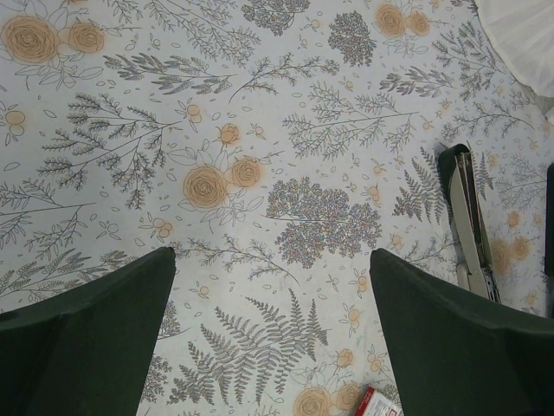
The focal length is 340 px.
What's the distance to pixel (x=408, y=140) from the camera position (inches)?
15.0in.

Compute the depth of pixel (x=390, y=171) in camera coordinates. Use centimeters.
37.2cm.

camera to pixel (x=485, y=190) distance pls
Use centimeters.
41.6cm.

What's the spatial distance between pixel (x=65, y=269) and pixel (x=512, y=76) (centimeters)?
56.0cm.

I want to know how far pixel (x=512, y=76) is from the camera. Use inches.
17.4in.

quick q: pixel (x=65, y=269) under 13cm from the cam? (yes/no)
No.

